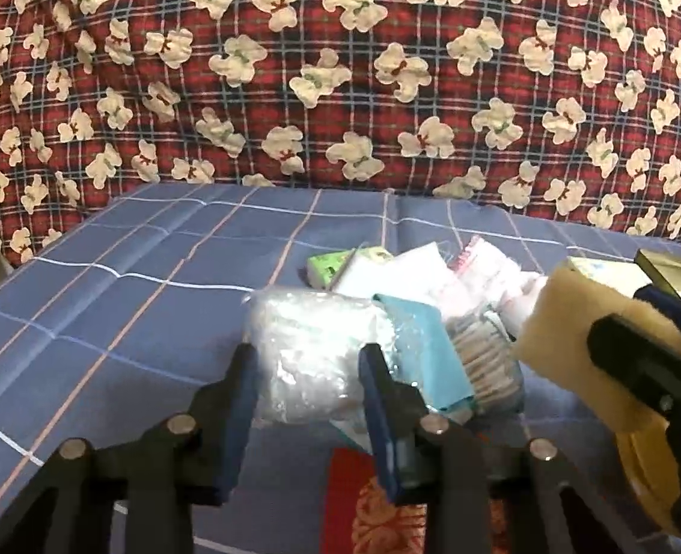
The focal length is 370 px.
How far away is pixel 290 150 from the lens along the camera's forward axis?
18.70 inches

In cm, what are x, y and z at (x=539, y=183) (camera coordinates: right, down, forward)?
(30.1, -13.6, 48.1)

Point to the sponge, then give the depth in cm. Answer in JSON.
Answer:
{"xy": [559, 326], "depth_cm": 12.1}

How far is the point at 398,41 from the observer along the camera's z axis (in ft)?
1.232

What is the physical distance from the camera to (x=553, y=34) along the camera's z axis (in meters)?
0.348

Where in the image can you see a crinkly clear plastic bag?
(301, 344)

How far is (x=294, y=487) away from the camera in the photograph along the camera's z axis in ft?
0.495

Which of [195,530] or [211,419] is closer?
[211,419]

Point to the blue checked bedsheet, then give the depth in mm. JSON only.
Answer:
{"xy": [79, 320], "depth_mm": 227}

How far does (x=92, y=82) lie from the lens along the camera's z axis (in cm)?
43.5

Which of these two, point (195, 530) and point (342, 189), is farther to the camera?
point (342, 189)

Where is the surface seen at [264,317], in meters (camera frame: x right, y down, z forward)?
(-0.027, 0.015, 0.129)

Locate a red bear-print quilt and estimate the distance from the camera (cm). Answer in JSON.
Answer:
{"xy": [349, 31], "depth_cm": 36.9}

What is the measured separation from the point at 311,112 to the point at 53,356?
1.299 feet

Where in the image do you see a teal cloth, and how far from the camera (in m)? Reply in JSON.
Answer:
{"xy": [424, 356], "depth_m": 0.155}

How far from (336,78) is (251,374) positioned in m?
0.412

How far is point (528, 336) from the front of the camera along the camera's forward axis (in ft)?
0.439

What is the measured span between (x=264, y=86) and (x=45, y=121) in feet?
1.416

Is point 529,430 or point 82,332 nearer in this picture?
point 529,430

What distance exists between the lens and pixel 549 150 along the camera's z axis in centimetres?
44.7

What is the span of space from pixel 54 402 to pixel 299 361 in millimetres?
169

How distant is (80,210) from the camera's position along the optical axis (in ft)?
1.788
